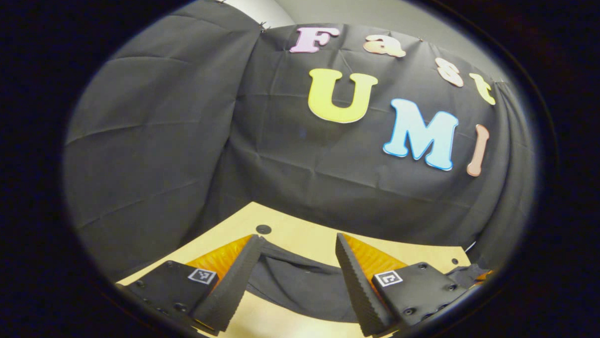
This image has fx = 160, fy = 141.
(1) Quick one: the jeans at [299, 287] or the table at [299, 238], which is farther out from the camera?
Solution: table
(2) I'd like the distance from the camera to point [273, 236]. I need it in meters. Digits only.
Solution: 0.522
(3) Looking at this photo, what's the depth of point [319, 171], in meters? Digits only.
Solution: 0.810
(4) At what distance from the camera does point [162, 194] appear, in meters? Digits only.
Solution: 0.644
(5) Tell me whether point [395, 71] is closer to the camera than point [223, 236].
Solution: No.
(6) what is distance of point [315, 239] to the camera
I need it in meters. Digits only.
Solution: 0.544
(7) depth of point [302, 194]
I need it in meters. Digits only.
Solution: 0.849
